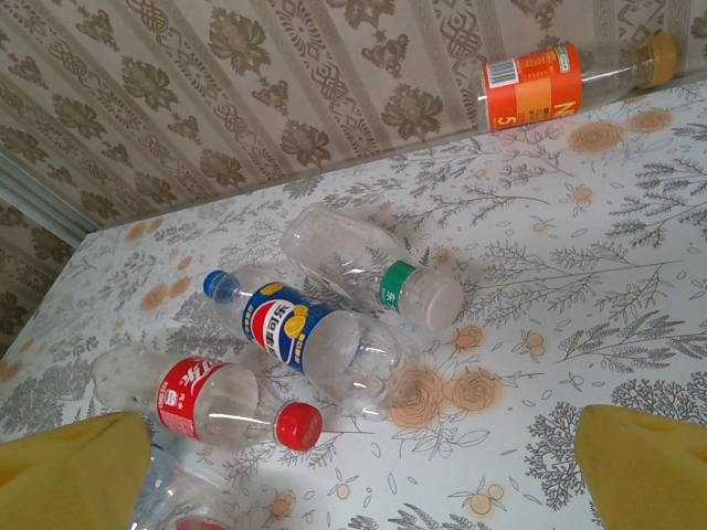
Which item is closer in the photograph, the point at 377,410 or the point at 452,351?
the point at 377,410

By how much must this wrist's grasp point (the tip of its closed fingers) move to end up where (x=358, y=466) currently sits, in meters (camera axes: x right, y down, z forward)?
(0.000, 0.100, 0.195)

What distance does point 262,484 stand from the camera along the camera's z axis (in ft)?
1.023

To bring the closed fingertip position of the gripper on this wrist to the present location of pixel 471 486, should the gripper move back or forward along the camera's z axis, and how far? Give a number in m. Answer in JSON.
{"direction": "forward", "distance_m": 0.158}

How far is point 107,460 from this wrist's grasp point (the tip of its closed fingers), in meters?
0.050

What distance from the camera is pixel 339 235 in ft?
1.134

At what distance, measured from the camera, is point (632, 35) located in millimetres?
368

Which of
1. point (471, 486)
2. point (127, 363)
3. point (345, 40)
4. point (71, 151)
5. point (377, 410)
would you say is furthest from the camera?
point (71, 151)

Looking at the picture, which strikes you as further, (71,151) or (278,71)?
(71,151)

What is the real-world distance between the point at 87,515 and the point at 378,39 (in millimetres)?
431

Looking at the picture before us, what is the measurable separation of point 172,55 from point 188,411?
14.97 inches

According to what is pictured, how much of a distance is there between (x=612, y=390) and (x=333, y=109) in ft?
1.265

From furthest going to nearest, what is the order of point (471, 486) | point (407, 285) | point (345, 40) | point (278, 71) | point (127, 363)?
point (278, 71) → point (345, 40) → point (127, 363) → point (407, 285) → point (471, 486)

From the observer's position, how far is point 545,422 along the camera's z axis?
25.4 cm

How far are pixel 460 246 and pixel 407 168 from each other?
130mm

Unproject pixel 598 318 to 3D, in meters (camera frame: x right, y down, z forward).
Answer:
(0.156, 0.035, 0.276)

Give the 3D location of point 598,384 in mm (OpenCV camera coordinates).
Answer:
(143, 71, 253)

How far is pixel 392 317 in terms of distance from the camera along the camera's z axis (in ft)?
1.147

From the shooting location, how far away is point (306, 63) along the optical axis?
1.465ft

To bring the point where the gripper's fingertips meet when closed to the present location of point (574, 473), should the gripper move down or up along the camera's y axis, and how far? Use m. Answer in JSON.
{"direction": "down", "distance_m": 0.078}

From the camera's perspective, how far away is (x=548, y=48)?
38.9 cm

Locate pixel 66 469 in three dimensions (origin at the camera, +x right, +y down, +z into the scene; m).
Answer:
(-0.047, 0.033, 0.069)

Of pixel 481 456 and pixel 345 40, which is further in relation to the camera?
pixel 345 40

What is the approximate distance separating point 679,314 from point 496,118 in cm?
21.6

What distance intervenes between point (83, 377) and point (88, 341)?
0.178ft

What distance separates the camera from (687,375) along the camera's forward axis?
23.6 centimetres

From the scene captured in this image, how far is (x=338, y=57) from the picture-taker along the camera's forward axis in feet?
1.425
